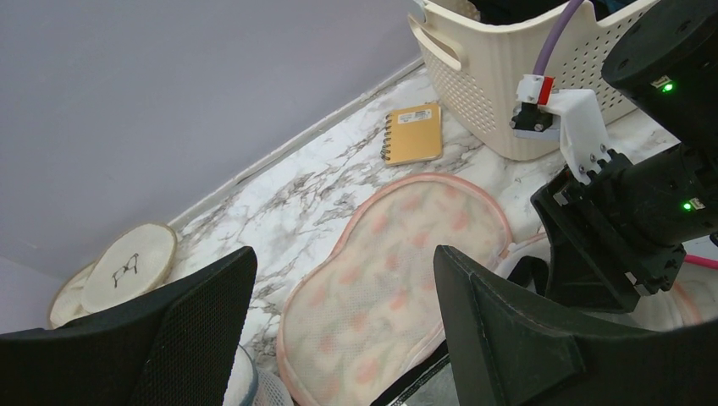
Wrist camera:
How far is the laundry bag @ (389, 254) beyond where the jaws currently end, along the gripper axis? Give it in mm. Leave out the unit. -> 163
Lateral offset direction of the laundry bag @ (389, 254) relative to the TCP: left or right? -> right
